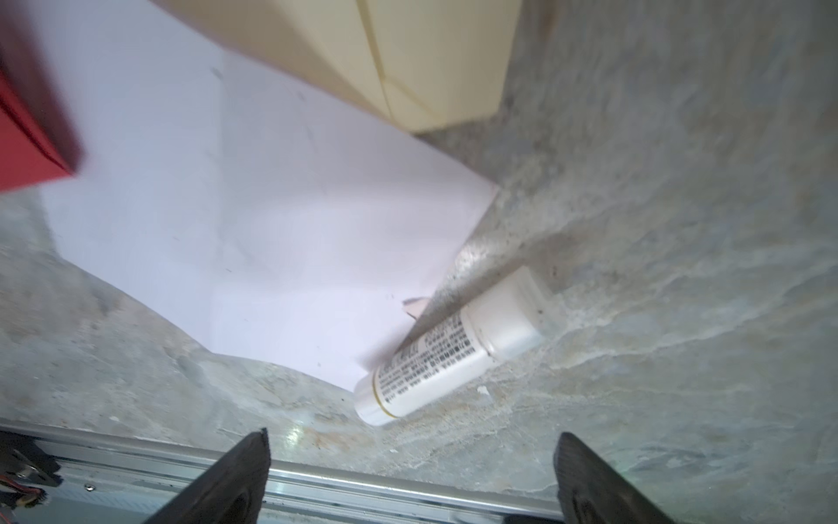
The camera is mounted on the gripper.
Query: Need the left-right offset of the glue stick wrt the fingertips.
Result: right: 0.8 inches
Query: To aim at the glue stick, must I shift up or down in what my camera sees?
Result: up
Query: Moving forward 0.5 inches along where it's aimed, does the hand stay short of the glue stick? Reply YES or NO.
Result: YES
